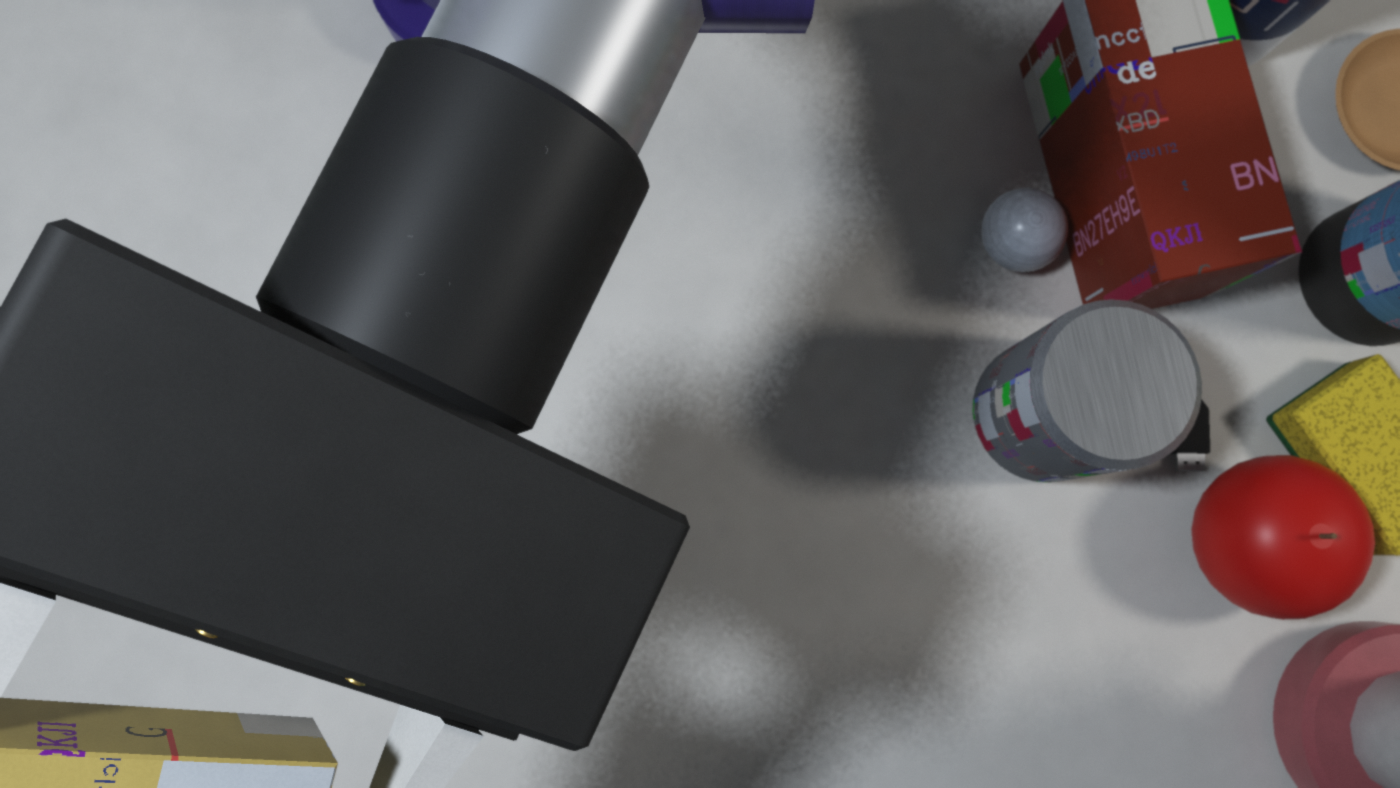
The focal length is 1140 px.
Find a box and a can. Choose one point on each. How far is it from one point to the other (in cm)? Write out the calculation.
Box: at (1156, 149), depth ≈ 51.5 cm
Can: at (1089, 394), depth ≈ 48.5 cm
Offset in the image plane ≈ 11.8 cm
Depth offset = 51.5 − 48.5 = 3.0 cm
Total distance = √(offset in the image plane² + depth offset²) = √(11.8² + 3.0²) = 12.2 cm
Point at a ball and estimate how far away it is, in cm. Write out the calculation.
Position in the image: (1024, 229)
Edges: (994, 260), (1055, 199)
Size in the image = √((1055 − 994)² + (260 − 199)²) = 86 px
Real size ≈ 4.1 cm
Depth = focal length × real size ÷ size in the image = 1140 × 4.1 ÷ 86 = 54.3 cm
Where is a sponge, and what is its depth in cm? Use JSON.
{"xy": [1353, 437], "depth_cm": 56.4}
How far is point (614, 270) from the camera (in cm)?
60.3
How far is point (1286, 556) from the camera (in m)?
0.517
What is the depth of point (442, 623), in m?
0.255
